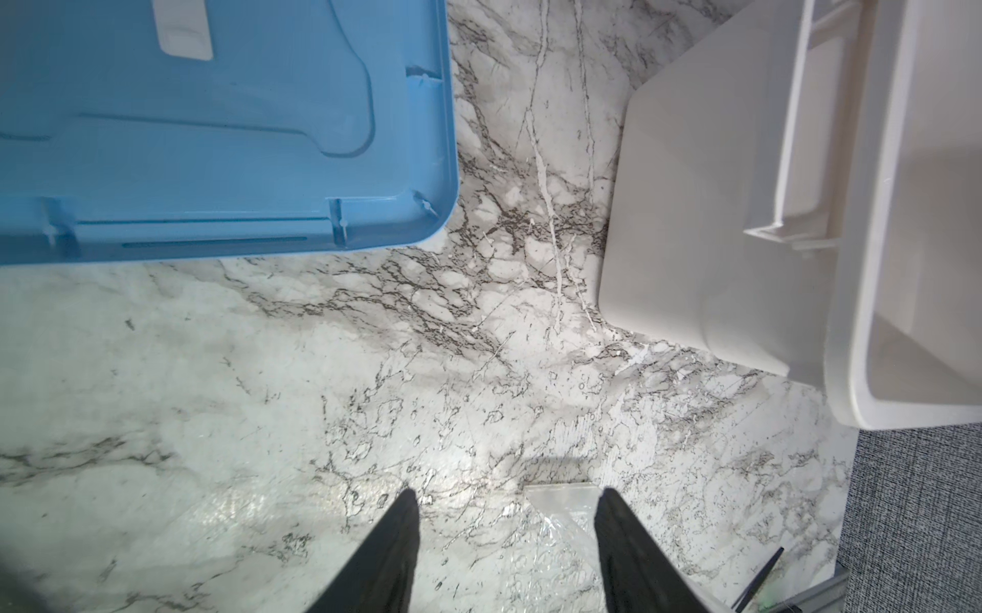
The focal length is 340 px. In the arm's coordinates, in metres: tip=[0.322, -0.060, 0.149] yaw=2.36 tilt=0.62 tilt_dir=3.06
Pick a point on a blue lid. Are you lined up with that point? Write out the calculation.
Blue lid: pixel (212, 132)
Spot straight below the gripper: (394, 382)
Offset right in the picture ≈ -0.082 m
Offset up in the picture ≈ 0.126 m
Picture right, in the arm's axes = (cos(yaw), sin(yaw)) = (cos(2.36), sin(2.36)) = (-0.710, 0.704)
Picture up, in the arm's axes = (-sin(yaw), cos(yaw)) = (-0.704, -0.710)
Move = offset right · picture right + offset up · picture up = -0.082 · (-0.710, 0.704) + 0.126 · (-0.704, -0.710) = (-0.030, -0.147) m
New position = tip + move = (0.322, -0.060) + (-0.030, -0.147) = (0.292, -0.207) m
Length of the move = √((-0.030)² + (-0.147)²) = 0.150 m
Lined up (within 0.02 m)? 0.150 ≥ 0.02, so no
